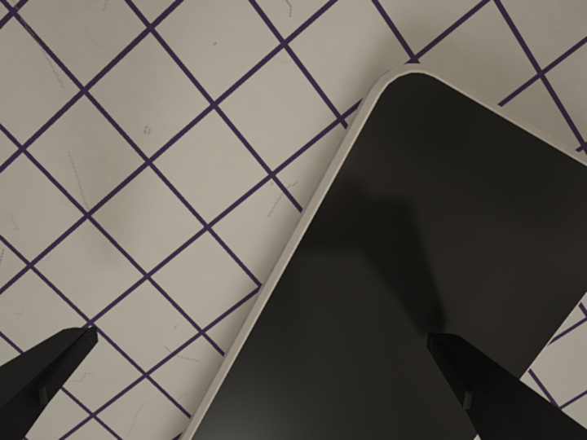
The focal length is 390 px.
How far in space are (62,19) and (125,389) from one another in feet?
0.311

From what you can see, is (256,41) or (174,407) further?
(174,407)

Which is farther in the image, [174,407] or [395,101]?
[174,407]

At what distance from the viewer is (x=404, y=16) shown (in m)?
0.087

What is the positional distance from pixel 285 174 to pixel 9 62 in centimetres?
6.7

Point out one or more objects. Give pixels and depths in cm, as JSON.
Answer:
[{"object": "phone", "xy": [405, 267], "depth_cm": 9.3}]

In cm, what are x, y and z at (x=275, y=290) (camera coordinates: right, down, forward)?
(-0.4, 1.7, 9.5)

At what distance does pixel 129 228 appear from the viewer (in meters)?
0.099

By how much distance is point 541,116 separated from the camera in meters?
0.093

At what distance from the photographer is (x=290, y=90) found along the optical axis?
91 mm

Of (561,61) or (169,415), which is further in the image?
(169,415)

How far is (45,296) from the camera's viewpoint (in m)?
0.103

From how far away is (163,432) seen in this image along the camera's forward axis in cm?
11.4

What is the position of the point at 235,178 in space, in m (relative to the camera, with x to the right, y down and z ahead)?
(-0.014, -0.010, 0.096)

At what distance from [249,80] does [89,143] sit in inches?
1.61

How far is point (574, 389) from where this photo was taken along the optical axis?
11.3 centimetres

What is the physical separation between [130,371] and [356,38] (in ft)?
0.342

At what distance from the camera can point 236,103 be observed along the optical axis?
91mm
